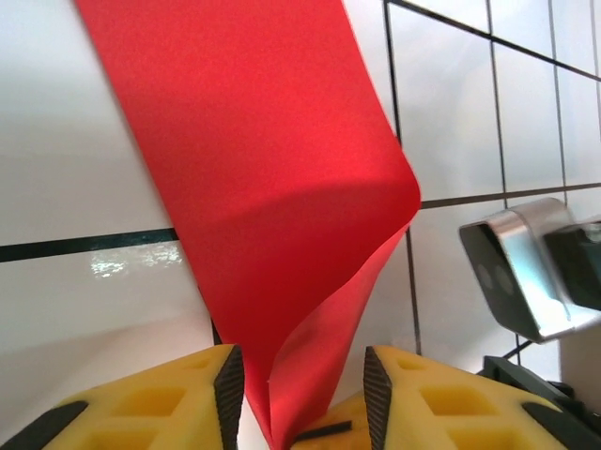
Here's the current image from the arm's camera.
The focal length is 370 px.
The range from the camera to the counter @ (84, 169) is 0.10 m.
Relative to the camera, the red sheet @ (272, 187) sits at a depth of 0.13 m.
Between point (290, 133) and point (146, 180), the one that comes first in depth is point (146, 180).
